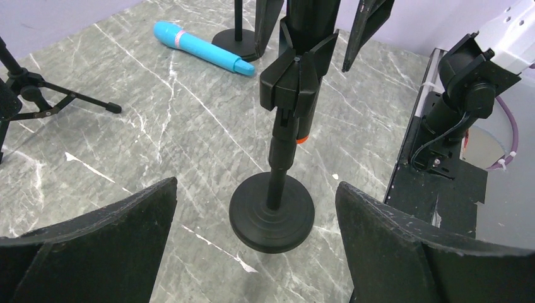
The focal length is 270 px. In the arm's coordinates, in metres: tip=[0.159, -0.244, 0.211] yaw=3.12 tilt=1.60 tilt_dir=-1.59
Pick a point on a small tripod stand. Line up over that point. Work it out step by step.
Small tripod stand: pixel (24, 82)
Spot straight below the gripper: (250, 286)
Error right in the picture ≈ -0.320 m
Error up in the picture ≈ 0.225 m
Picture right, in the arm's axes = (cos(yaw), sin(yaw)) = (cos(3.12), sin(3.12)) = (-1.000, 0.022)
Picture up, in the arm's axes = (-sin(yaw), cos(yaw)) = (-0.022, -1.000)
Move = error right × picture right + error up × picture up = -0.320 × (-1.000, 0.022) + 0.225 × (-0.022, -1.000) = (0.315, -0.232) m
New position = tip + move = (0.159, -0.244) + (0.315, -0.232) = (0.474, -0.476) m
Length of the move = √(0.315² + (-0.232)²) = 0.391 m
Lined up already (within 0.02 m)? 0.391 ≥ 0.02, so no
